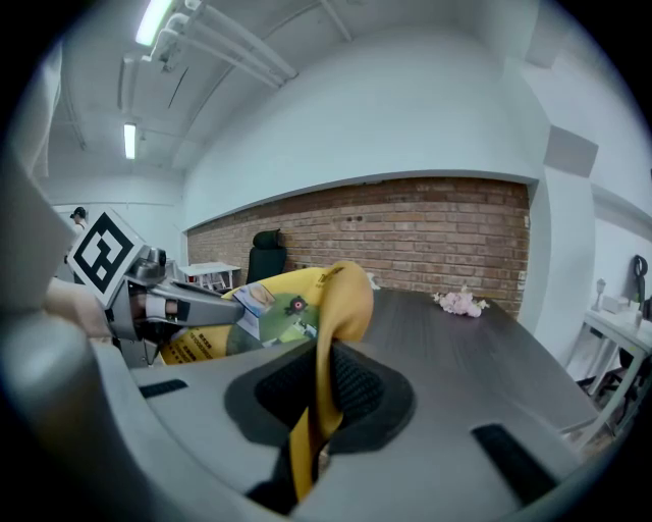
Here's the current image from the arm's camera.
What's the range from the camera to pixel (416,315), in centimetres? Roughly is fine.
Roughly 55 cm.
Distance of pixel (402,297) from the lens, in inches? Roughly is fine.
It's about 30 in away.
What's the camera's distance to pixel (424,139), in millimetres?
It's 613 mm away.
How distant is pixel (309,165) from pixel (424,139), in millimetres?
738 mm or so.
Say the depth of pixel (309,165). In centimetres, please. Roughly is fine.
Depth: 97 cm.
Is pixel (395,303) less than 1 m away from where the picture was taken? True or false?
True.
